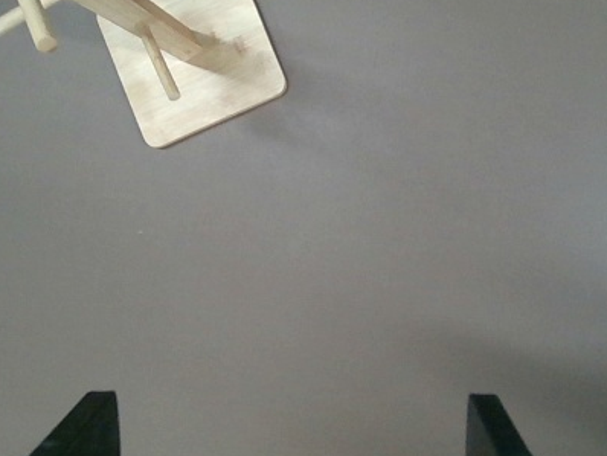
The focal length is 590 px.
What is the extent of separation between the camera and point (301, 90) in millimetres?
604

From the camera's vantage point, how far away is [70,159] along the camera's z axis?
25.58 inches

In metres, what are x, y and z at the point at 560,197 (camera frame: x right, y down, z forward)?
(0.253, -0.030, 0.569)

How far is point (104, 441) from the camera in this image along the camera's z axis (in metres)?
0.147

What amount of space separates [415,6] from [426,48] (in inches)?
1.69

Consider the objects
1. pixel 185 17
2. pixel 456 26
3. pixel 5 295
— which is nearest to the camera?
pixel 456 26

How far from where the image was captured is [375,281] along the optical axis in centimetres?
60.5

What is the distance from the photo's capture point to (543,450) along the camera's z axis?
58.8 cm

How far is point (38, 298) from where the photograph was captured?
66.6cm

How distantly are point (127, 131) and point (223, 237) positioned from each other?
0.505ft

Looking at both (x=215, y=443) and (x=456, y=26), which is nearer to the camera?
(x=456, y=26)

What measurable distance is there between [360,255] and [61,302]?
33.3 centimetres

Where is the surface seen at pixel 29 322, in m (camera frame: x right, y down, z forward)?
(-0.303, 0.104, 0.670)

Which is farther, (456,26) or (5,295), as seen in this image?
(5,295)

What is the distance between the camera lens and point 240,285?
628mm

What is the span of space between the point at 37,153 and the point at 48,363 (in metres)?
0.233

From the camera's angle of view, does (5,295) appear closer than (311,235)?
No

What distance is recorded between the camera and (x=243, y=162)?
0.619 m

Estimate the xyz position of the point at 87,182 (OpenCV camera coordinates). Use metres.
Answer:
(-0.233, -0.050, 0.648)

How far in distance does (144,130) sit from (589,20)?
0.462m

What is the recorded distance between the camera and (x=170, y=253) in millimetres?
638

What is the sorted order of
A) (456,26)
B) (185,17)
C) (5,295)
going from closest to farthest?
(456,26), (185,17), (5,295)

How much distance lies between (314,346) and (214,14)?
360 millimetres
